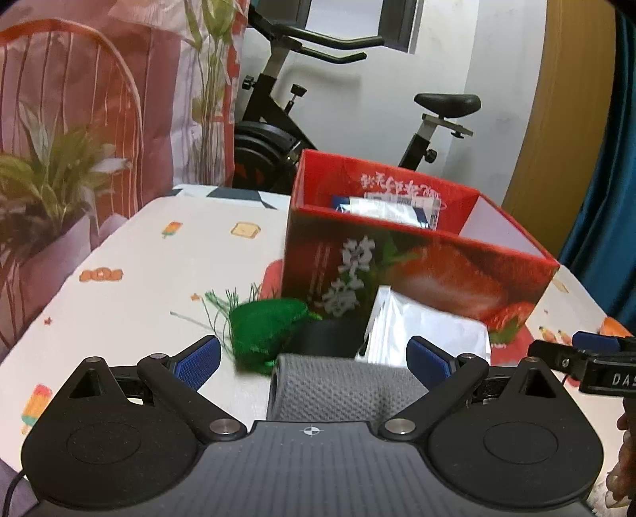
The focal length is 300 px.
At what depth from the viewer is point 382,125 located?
3.845 feet

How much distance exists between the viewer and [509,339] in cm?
31.5

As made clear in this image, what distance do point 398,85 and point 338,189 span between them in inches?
38.41

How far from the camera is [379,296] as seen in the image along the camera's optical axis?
25.9 centimetres

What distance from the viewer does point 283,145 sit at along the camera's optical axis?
96.1cm

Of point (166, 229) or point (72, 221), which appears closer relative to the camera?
point (72, 221)

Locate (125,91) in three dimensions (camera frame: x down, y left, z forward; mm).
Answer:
(-252, 267, 305)

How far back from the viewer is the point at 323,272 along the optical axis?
10.30 inches

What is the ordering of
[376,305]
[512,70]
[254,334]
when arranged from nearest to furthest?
[254,334]
[376,305]
[512,70]

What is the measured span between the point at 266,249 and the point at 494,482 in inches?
15.46

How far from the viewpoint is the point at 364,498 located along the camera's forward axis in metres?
0.039

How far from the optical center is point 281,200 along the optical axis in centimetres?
57.9

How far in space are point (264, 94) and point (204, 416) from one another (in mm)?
1036

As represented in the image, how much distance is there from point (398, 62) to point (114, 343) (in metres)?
1.356

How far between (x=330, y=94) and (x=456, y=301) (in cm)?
114.1

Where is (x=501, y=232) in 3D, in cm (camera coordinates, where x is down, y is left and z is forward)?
(-5.2, -27.5, 36.8)

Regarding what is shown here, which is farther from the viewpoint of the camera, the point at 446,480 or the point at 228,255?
the point at 228,255

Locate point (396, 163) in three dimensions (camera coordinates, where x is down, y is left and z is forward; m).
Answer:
(-0.479, -0.383, 1.259)

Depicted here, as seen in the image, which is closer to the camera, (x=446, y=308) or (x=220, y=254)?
(x=446, y=308)

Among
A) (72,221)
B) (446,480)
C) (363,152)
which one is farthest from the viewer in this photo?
(363,152)

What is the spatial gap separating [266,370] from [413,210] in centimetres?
28.4

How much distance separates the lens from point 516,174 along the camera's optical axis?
2.351ft

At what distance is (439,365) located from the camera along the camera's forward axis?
10.3 centimetres
